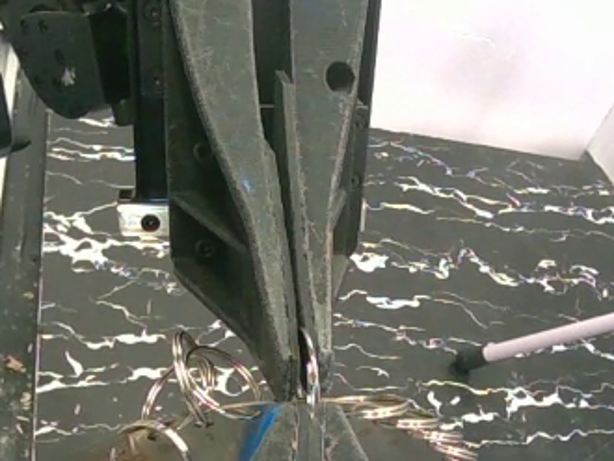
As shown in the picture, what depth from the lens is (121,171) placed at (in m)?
0.685

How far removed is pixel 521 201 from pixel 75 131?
1.639ft

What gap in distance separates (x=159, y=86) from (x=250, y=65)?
36 millimetres

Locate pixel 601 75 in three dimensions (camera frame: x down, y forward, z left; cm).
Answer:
(-19.9, 96.6, -38.2)

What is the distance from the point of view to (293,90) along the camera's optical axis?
7.20 inches

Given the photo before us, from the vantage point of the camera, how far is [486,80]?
3.068ft

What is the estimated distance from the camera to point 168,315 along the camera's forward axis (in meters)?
0.568

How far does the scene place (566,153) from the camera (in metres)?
1.044

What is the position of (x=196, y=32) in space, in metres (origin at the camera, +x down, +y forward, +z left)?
(-0.047, 0.182, 0.026)

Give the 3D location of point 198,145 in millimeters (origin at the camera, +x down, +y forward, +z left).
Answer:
(-22, 203, 29)

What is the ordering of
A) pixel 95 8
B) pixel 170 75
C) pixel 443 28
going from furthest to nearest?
pixel 443 28 → pixel 95 8 → pixel 170 75

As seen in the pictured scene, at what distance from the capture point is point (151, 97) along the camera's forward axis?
0.211 m

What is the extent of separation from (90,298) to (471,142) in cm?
60.9

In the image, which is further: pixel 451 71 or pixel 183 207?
pixel 451 71

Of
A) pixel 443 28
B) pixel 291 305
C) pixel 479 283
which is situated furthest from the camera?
pixel 443 28

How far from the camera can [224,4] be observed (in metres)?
0.185

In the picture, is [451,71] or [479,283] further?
[451,71]

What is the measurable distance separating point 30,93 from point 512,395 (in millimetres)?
541

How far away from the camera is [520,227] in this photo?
0.820 meters

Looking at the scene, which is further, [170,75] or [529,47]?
[529,47]

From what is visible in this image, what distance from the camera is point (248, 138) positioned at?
0.179 m

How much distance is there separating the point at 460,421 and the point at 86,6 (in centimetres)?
41.8

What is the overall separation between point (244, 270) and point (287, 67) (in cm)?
5.1
